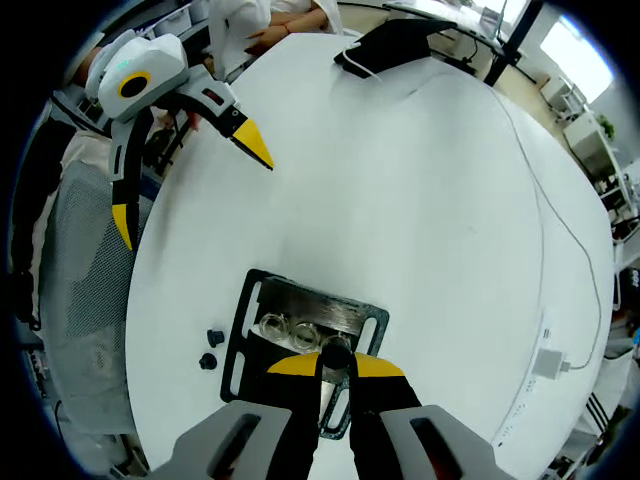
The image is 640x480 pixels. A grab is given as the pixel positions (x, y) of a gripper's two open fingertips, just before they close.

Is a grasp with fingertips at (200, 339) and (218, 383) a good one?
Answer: Yes

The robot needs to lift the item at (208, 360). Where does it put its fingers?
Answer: [[199, 345], [218, 377]]

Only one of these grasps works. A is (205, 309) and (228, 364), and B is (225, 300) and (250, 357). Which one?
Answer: A

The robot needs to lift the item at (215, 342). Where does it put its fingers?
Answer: [[205, 340], [231, 332]]

